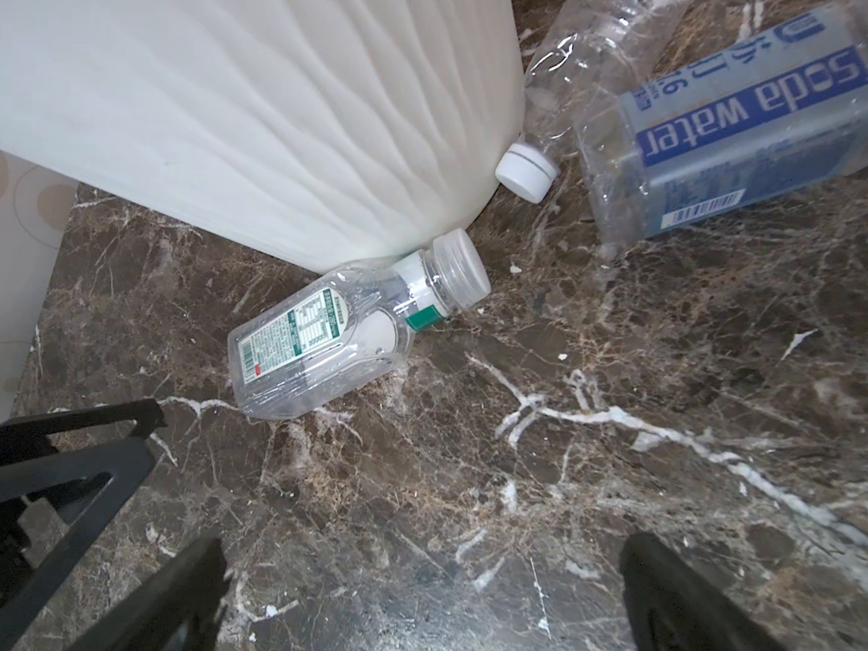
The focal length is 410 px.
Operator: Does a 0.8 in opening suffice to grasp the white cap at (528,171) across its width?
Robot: No.
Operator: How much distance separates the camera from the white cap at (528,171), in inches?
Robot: 9.0
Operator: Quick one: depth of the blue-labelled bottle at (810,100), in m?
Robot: 0.155
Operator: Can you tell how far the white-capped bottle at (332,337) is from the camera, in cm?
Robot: 22.4
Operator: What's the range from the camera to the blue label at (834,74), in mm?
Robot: 152
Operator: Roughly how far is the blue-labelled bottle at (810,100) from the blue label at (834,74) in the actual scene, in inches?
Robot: 0.4
